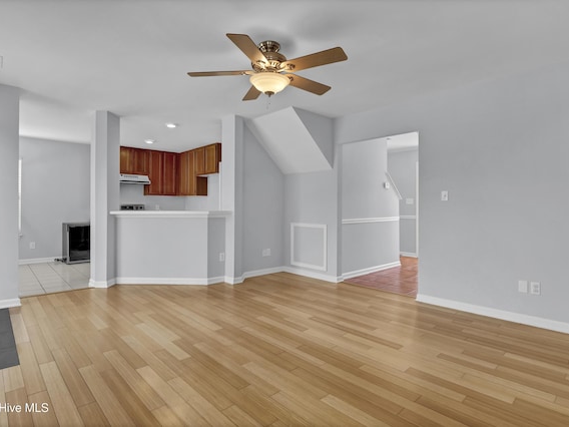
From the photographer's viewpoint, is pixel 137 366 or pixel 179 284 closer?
pixel 137 366

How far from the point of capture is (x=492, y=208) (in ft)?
11.1

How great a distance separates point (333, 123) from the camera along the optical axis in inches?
194

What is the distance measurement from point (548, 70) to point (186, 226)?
4.40 m

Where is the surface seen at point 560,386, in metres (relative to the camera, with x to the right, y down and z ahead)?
(1.72, 1.08, 2.06)

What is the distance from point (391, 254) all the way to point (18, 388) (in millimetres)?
5339

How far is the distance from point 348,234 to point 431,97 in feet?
7.18

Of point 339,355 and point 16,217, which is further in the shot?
point 16,217

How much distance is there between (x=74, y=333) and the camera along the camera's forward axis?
2.79 metres

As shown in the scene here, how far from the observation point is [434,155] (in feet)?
12.6

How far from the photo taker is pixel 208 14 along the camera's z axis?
2.20 metres

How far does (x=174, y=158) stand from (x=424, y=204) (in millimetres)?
5873

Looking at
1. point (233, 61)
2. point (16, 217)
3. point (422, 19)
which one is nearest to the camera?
point (422, 19)

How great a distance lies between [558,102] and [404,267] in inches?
145

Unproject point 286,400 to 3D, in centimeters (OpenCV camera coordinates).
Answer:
(1, 107, 187)

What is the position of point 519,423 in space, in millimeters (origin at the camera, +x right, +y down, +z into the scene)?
(1203, 1074, 1691)

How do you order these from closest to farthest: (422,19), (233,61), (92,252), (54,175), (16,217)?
1. (422,19)
2. (233,61)
3. (16,217)
4. (92,252)
5. (54,175)

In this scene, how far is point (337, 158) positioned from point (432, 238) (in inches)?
70.5

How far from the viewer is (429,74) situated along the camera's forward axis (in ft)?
10.7

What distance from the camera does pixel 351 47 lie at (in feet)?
8.82

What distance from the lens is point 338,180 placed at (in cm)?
489

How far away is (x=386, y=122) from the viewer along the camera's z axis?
428cm

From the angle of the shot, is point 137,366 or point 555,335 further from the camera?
point 555,335
